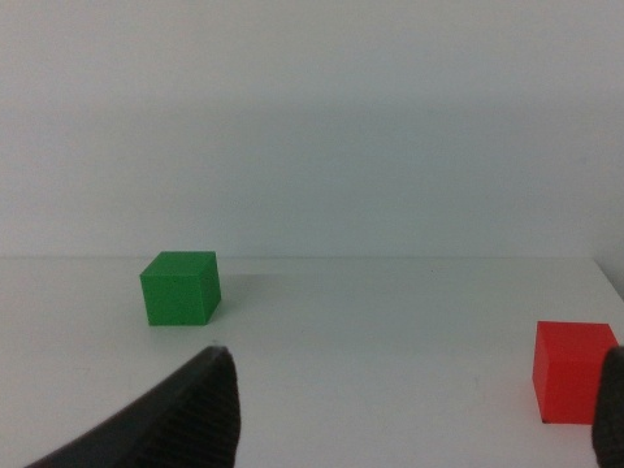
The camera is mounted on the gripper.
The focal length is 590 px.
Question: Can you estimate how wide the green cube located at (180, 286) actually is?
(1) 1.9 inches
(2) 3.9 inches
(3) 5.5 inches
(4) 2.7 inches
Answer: (4)

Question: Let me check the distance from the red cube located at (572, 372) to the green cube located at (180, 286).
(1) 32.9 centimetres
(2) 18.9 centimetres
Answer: (1)

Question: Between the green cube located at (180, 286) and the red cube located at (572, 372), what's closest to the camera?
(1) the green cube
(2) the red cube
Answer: (2)

